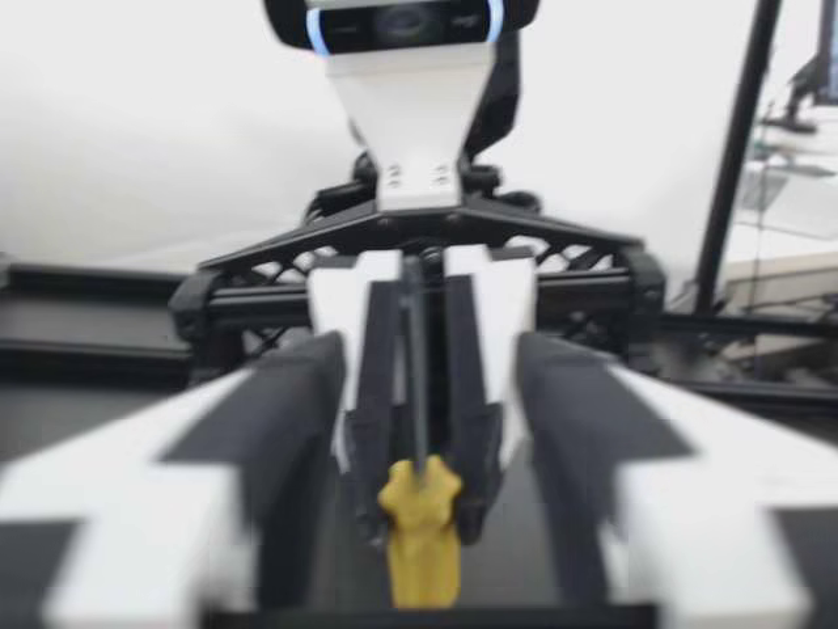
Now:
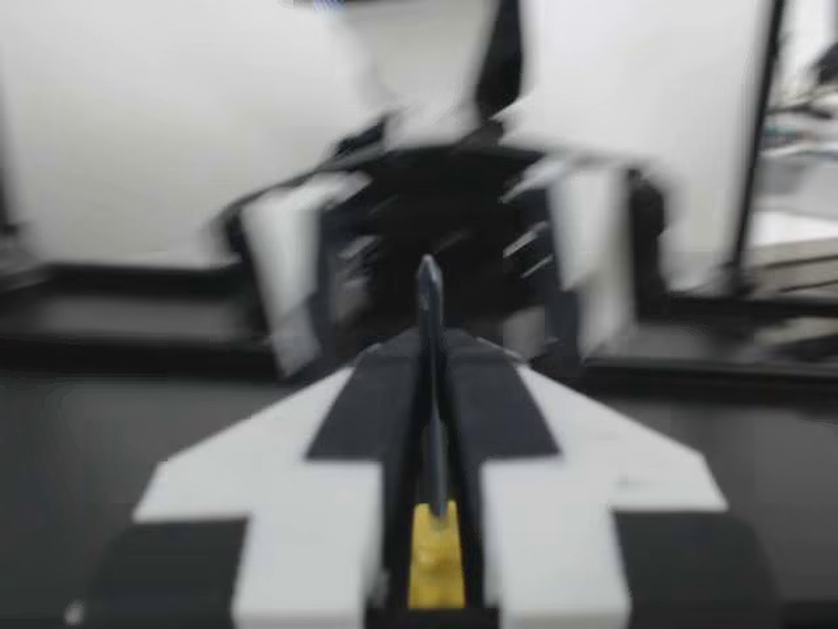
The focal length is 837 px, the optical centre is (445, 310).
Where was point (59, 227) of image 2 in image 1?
[24, 227]
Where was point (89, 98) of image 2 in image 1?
[57, 97]
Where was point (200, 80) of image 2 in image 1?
[172, 82]
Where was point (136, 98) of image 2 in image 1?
[106, 99]
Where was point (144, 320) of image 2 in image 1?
[108, 325]
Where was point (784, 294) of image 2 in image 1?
[753, 311]
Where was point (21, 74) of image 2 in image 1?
out of view
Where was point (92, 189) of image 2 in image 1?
[58, 189]
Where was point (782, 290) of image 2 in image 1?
[749, 307]
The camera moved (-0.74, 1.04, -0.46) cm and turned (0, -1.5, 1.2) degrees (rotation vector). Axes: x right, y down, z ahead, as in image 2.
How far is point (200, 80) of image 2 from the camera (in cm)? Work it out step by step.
In image 1: (172, 82)
Lens distortion: small
Corrected for the turn = (172, 82) rotated by (0, 1.5, -1.2) degrees = (191, 89)
Parallax in x = 191 - 200 = -9 px, too small to triangulate
Estimated depth: about 84.1 cm
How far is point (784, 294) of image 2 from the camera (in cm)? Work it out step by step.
In image 1: (753, 311)
Lens distortion: small
Corrected for the turn = (753, 311) rotated by (0, 1.5, -1.2) degrees = (778, 304)
Parallax in y = 304 - 294 = 10 px
Pixels from centre = 304 - 310 = -6 px
Depth = (focal length * move down - pixels from centre * move ahead) / parallax = (837 * 1.04 - (-6) * (-0.46)) / 10 = (870.48 - 2.76) / 10 = 867.72 / 10 = 86.8 cm
